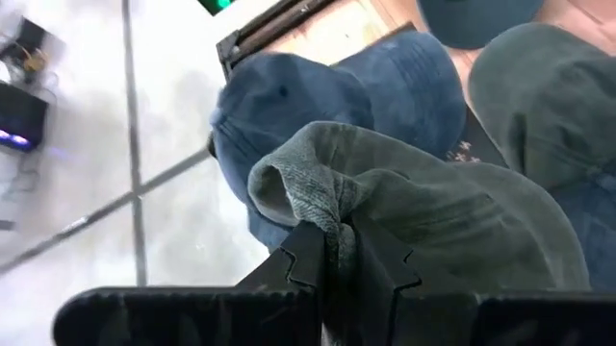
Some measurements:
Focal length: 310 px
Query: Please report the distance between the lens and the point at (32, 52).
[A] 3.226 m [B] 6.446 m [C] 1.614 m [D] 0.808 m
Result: [A] 3.226 m
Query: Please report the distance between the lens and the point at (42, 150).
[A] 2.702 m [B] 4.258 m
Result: [A] 2.702 m
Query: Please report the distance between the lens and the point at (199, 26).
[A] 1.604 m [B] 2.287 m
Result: [B] 2.287 m
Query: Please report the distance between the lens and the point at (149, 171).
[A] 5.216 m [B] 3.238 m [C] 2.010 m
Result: [C] 2.010 m
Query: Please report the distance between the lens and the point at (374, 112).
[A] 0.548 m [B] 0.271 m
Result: [B] 0.271 m
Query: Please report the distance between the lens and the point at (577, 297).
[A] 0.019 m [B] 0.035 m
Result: [B] 0.035 m
